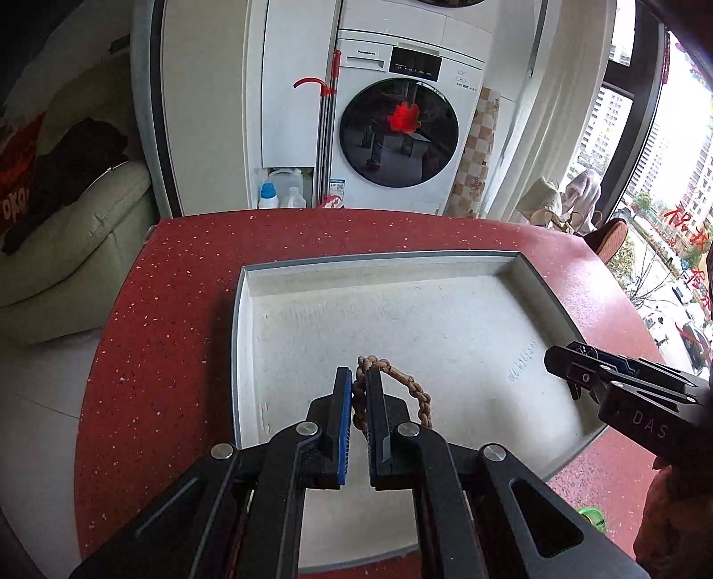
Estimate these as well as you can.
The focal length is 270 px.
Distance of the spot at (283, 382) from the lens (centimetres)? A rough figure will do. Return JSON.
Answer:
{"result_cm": 18}
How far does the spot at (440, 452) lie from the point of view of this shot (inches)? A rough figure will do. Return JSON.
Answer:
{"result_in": 3}
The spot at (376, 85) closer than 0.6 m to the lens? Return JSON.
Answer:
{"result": false}
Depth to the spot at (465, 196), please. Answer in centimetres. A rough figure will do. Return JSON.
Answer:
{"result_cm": 124}
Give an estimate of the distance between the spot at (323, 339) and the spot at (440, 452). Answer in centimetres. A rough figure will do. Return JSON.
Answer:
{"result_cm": 15}
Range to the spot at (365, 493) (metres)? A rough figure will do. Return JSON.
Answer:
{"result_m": 0.14}
